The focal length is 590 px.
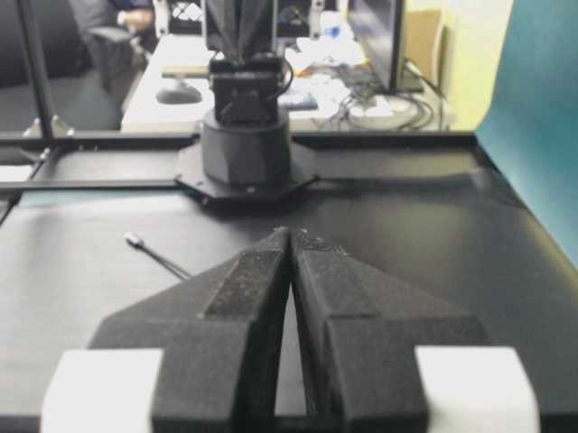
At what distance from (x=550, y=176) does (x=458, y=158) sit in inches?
8.14

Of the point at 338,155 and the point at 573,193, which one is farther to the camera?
the point at 338,155

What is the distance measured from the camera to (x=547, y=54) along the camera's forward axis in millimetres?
646

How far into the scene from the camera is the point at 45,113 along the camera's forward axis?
82.8 cm

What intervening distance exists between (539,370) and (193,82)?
951 mm

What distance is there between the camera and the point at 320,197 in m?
0.75

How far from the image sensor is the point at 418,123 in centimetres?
105.2

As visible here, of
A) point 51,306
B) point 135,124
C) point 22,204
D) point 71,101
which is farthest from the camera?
point 71,101

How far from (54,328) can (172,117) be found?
607 mm

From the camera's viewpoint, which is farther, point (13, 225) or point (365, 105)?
point (365, 105)

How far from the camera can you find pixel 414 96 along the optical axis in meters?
1.16

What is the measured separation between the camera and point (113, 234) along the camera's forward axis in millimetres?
666

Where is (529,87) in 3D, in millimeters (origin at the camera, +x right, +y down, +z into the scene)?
(287, -162, 688)

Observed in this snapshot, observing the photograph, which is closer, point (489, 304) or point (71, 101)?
point (489, 304)

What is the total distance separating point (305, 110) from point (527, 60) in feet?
1.52

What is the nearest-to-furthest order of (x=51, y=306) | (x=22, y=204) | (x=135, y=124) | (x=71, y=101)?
(x=51, y=306) < (x=22, y=204) < (x=135, y=124) < (x=71, y=101)

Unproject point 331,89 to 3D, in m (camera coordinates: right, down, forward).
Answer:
(0.094, -0.273, 1.184)

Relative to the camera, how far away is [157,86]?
122.1cm

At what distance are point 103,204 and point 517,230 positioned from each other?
19.62 inches

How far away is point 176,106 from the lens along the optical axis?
3.662 feet

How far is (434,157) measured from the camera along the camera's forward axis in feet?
2.79

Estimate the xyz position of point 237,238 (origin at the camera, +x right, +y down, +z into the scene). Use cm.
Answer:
(-5.4, 1.5, 66.3)

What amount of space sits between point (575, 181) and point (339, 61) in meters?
0.83
